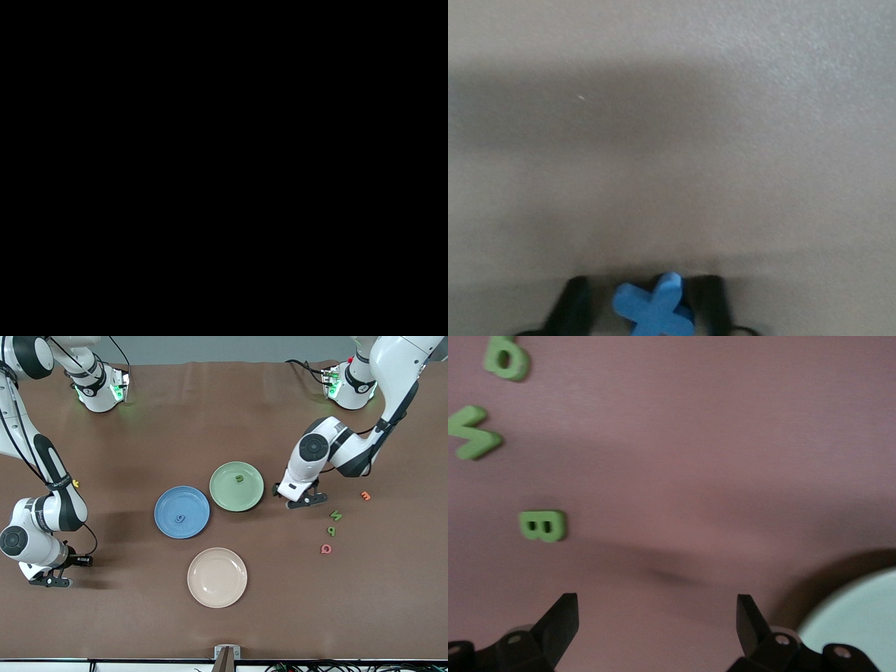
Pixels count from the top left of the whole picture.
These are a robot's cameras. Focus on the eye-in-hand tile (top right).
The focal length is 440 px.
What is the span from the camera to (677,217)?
15.4cm

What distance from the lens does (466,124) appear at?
0.147 metres

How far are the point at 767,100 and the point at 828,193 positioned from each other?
3.9 cm

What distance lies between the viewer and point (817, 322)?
6.34 inches

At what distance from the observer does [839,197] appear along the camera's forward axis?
6.00 inches

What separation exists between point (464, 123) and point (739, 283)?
0.110 meters

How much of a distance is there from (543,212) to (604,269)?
29mm

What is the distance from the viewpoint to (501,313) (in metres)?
0.160

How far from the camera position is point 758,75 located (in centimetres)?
14.5

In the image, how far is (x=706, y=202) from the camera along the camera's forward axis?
153 mm

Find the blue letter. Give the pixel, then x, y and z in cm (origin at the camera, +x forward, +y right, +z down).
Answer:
[652,312], at (15.4, -0.7, 4.9)

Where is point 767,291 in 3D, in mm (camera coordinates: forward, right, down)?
(159, 34, 44)

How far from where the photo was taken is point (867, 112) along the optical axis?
147 mm

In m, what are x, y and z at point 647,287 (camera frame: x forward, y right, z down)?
(0.159, -0.009, 0.042)

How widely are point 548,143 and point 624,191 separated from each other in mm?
30
